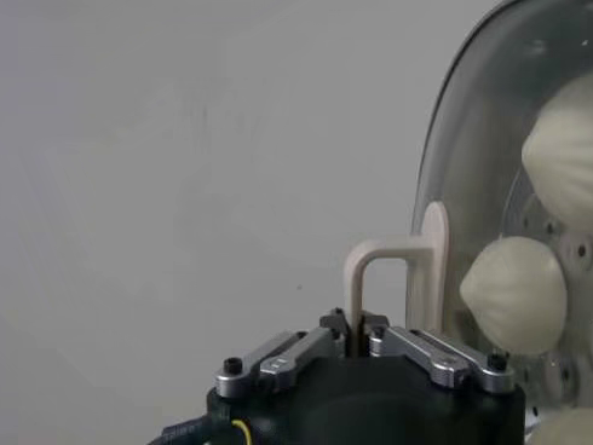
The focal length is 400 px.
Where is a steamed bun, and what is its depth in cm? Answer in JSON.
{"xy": [512, 288], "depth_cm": 23.9}
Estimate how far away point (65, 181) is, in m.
0.533
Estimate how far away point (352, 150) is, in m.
0.530
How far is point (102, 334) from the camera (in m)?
0.548
